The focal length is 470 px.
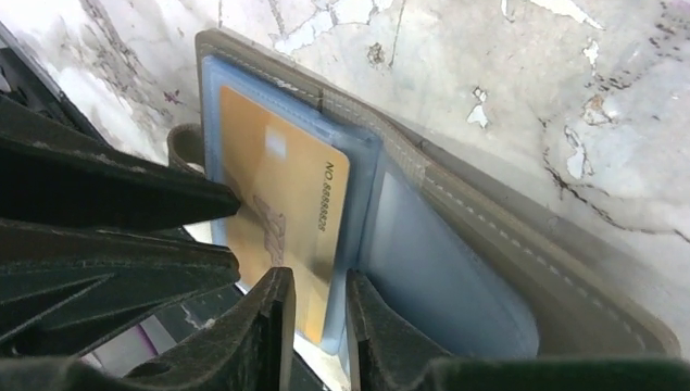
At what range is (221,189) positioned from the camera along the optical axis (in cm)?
16.3

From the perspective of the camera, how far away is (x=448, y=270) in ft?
0.402

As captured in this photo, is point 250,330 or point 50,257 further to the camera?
point 50,257

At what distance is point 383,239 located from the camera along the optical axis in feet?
0.443

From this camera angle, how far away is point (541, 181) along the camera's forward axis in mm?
102

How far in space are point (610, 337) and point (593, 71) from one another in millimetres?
56

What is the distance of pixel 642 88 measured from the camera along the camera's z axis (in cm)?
8.3

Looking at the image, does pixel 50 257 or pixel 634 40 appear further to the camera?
pixel 50 257

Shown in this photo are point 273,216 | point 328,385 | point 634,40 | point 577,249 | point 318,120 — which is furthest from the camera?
point 328,385

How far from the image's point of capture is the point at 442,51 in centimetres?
10.7

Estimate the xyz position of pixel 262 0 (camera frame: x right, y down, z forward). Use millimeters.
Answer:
(-24, -57, 140)

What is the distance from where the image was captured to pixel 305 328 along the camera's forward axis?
168 mm

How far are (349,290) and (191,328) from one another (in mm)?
200

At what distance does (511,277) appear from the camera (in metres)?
0.112

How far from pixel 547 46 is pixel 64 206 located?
0.145 metres

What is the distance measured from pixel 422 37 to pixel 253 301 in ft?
0.238

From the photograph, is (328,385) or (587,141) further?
(328,385)

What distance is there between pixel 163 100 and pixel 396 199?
13.1cm

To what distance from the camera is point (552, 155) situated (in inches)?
3.87

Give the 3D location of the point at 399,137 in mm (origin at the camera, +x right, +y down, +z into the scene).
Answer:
(14, -15, 122)

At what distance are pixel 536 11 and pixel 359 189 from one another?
6.1 cm

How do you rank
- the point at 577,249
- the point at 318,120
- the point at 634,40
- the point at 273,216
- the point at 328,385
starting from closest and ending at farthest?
1. the point at 634,40
2. the point at 577,249
3. the point at 318,120
4. the point at 273,216
5. the point at 328,385

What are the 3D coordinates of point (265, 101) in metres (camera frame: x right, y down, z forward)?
(-0.024, -0.028, 0.140)
